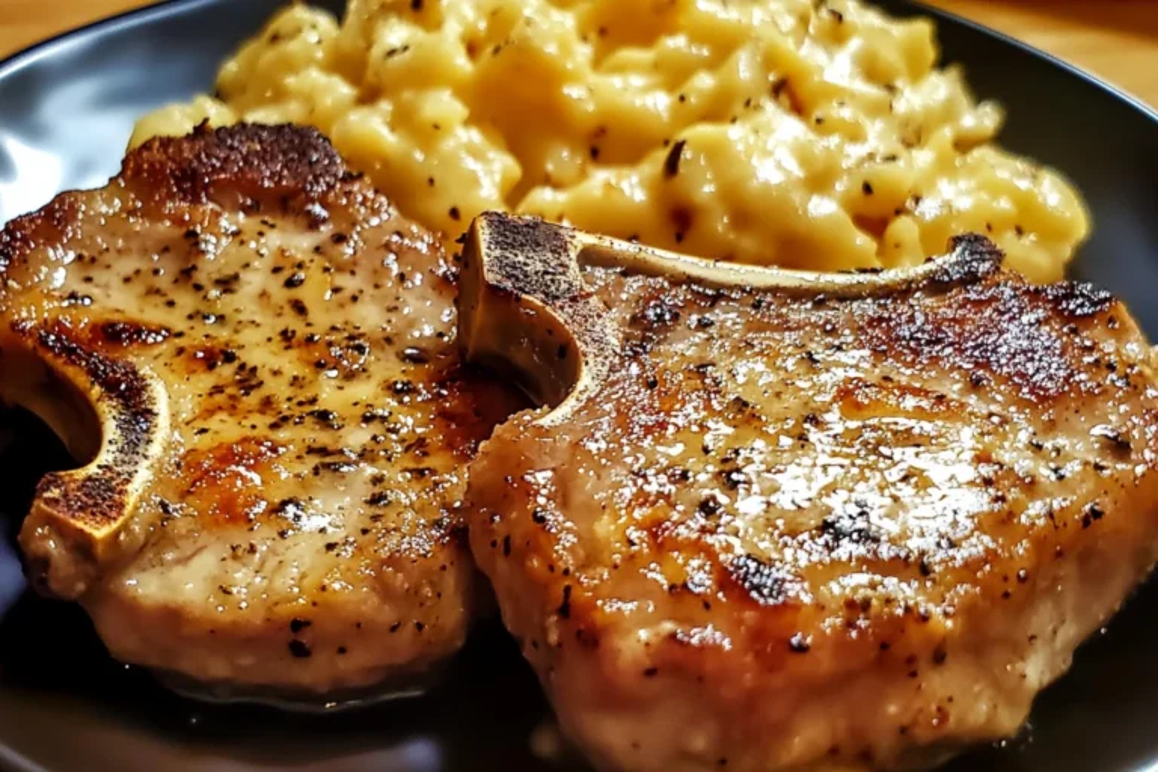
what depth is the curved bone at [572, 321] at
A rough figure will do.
0.33 m.
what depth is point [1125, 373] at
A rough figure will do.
0.34 m.
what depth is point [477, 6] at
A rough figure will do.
0.46 m.
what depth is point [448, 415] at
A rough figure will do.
0.34 m.
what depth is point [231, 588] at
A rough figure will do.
0.31 m.
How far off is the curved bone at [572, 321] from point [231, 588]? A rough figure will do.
0.08 m.
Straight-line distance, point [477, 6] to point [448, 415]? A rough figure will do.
0.16 m.
